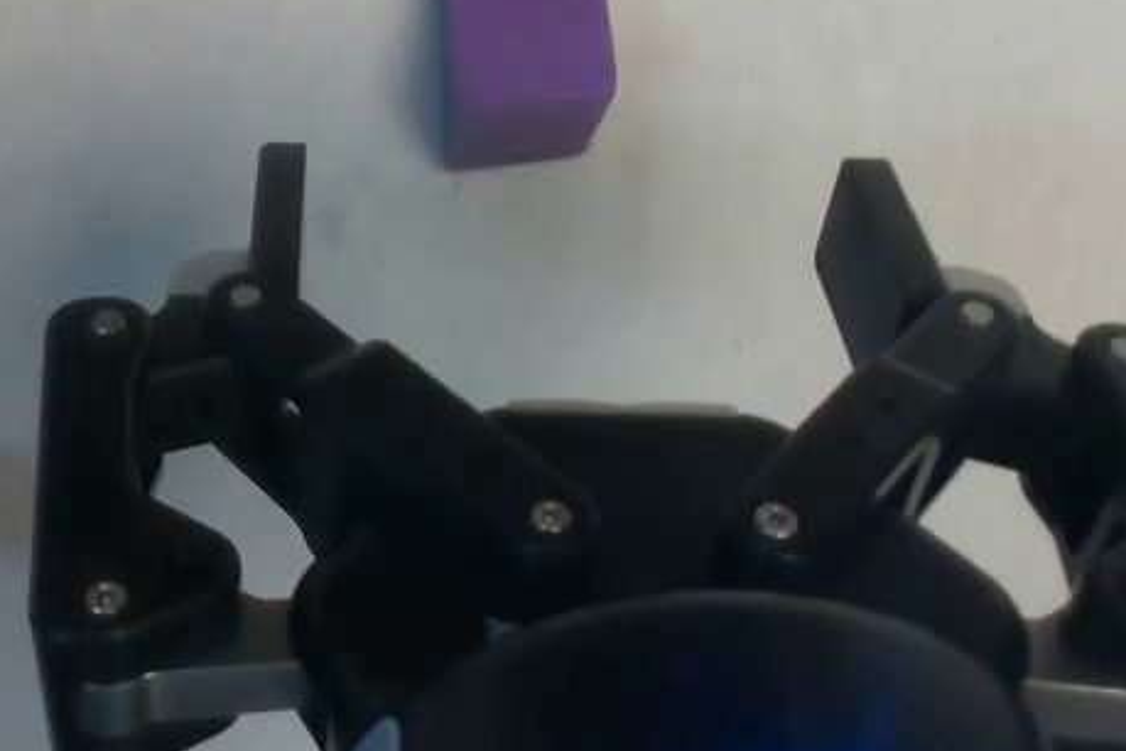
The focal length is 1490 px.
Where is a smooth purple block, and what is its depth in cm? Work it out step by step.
Location: (528, 35)
Edge pixels: (444, 24), (606, 15)
Size in the image = sqrt((606 - 444)^2 + (24 - 15)^2) = 162 px
True size: about 2.9 cm
Distance = focal length * true size / size in the image = 1490 * 2.9 / 162 = 26.7 cm
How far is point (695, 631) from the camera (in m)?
0.12
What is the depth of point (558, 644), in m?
0.12
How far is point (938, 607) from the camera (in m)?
0.14
